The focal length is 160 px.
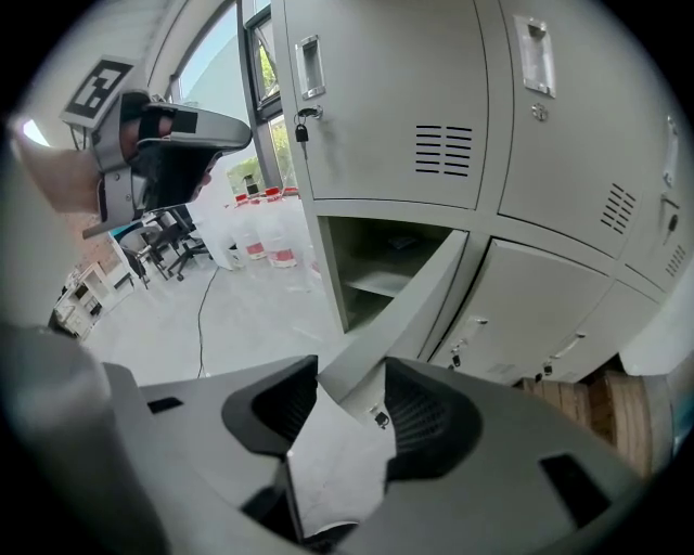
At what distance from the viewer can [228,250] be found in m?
1.007

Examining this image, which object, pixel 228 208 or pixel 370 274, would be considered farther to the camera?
pixel 228 208

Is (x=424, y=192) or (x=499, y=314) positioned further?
(x=499, y=314)

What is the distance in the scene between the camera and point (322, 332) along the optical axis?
2.164 ft

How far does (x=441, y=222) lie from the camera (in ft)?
0.690

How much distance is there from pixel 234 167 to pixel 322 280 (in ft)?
5.348

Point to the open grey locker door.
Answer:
(408, 308)

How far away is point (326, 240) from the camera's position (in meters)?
0.348

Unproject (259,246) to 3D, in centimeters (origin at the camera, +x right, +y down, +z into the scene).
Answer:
(-50.9, -17.7, 84.6)

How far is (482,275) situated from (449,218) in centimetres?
9.9

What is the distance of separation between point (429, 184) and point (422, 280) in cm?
14.3

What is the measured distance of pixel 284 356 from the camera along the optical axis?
59.8 cm

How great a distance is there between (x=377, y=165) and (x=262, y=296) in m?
0.888

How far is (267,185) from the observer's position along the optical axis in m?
1.089

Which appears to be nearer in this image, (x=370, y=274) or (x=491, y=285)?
(x=491, y=285)

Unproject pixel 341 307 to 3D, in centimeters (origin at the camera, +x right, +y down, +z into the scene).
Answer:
(-2.7, 8.9, 48.8)

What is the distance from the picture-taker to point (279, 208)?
0.651 m

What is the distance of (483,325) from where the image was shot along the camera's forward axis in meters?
0.256
